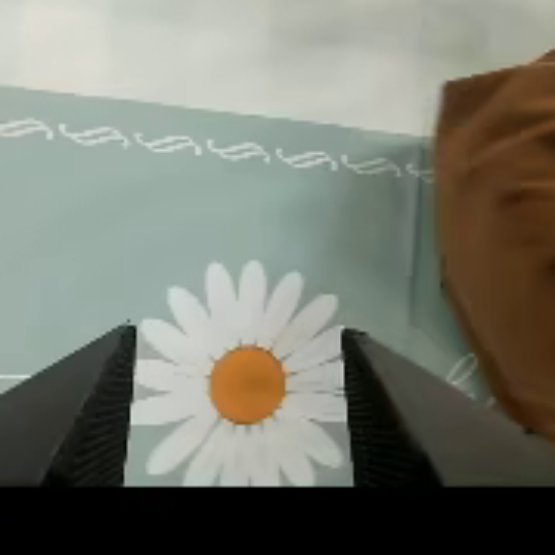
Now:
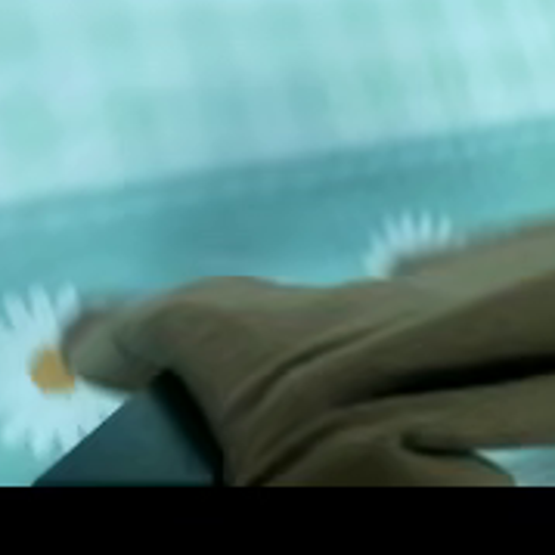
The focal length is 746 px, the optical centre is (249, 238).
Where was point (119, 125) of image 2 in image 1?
[423, 52]
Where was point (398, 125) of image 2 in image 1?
out of view
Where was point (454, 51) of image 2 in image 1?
out of view
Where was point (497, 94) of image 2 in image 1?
out of view
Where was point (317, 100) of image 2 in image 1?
out of view
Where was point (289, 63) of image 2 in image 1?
out of view
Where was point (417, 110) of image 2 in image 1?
out of view
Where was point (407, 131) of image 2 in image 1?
out of view
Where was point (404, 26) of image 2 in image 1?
out of view
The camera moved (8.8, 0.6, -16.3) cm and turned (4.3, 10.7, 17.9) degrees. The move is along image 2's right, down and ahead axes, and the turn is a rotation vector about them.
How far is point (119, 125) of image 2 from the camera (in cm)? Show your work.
Same point in image 1: (423, 52)
Lens distortion: small
Corrected for the turn = (423, 52) rotated by (-4.3, -10.7, -17.9) degrees = (227, 91)
Parallax in x = 227 − 119 = 108 px
Pixels from centre = 227 − 249 = -22 px
Depth = (focal length × move right − pixels from centre × move ahead) ÷ parallax = (746 × 8.8 − (-22) × (-16.3)) ÷ 108 = (6564.8 − 358.6) ÷ 108 = 6206.2 ÷ 108 = 57.5 cm
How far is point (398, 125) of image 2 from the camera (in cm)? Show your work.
Same point in image 1: out of view, so can't triangulate
Depth by eye ≈ 66.8 cm
